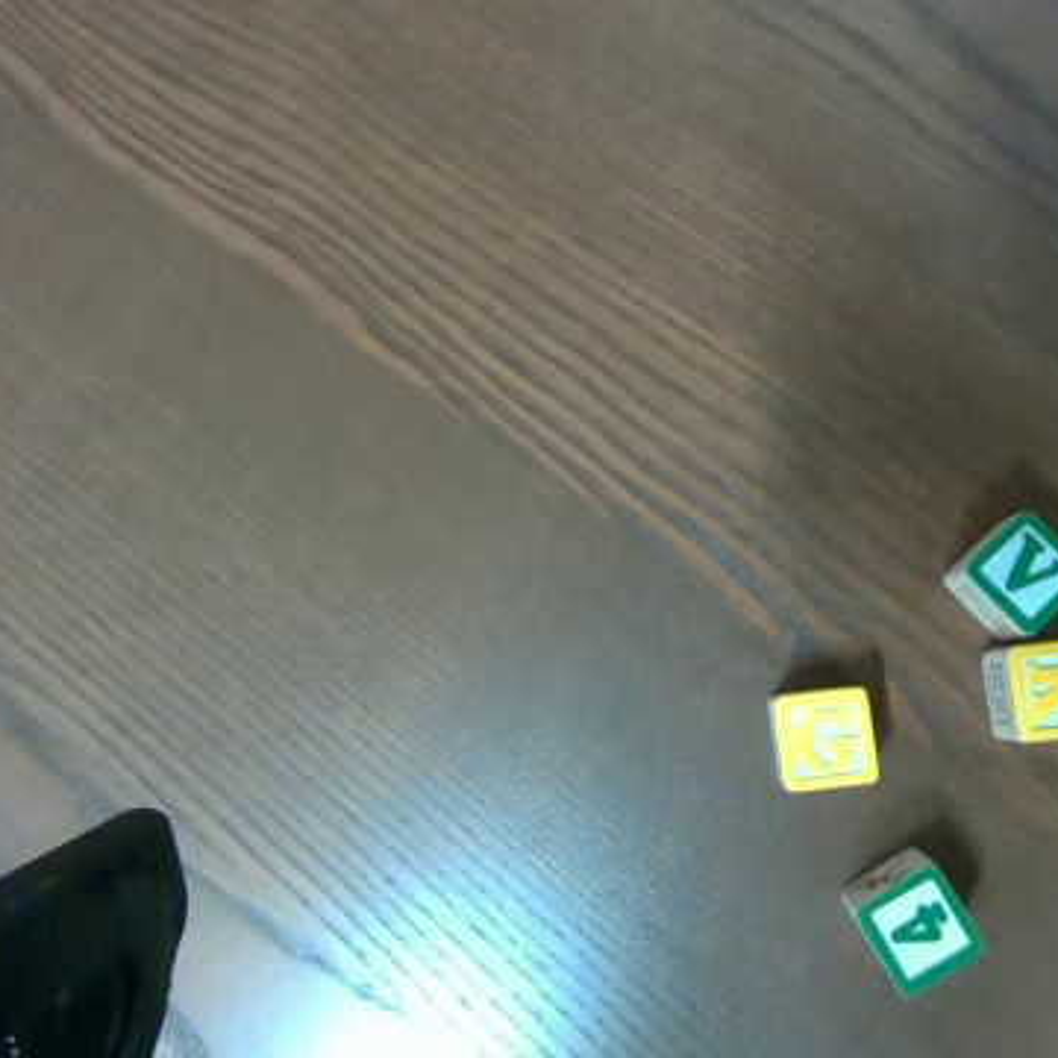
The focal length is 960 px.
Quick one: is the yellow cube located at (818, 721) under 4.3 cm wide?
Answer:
yes
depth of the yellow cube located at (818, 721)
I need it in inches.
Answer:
12.1 in
